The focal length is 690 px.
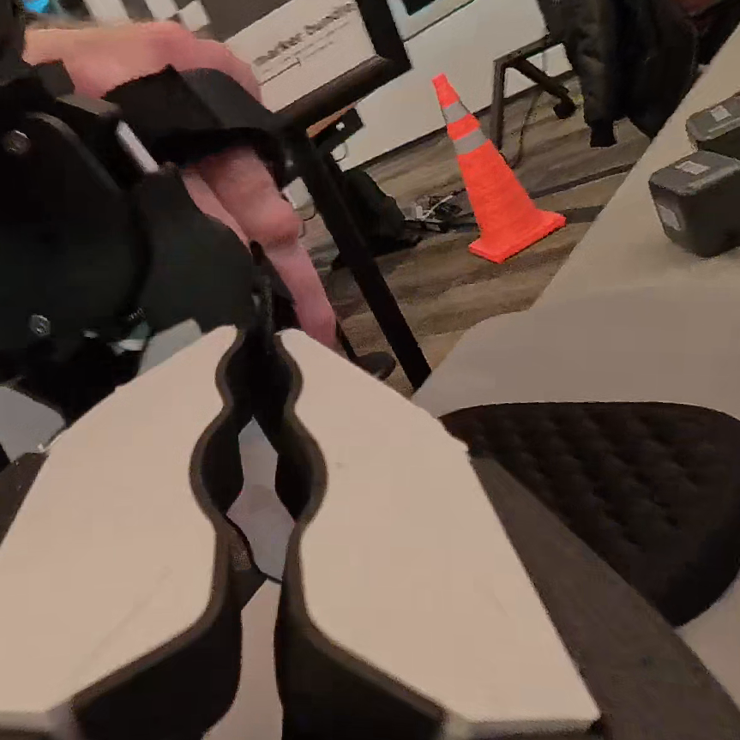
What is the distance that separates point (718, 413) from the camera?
319 mm

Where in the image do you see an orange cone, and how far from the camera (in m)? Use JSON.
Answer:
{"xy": [496, 189], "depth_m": 2.729}

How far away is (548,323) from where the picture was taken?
0.496 meters

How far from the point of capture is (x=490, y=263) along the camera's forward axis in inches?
111.60

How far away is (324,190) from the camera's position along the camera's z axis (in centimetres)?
65.4

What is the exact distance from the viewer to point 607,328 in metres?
0.456

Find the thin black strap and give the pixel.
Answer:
(267,402)

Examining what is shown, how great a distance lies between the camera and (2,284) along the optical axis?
5.93 inches
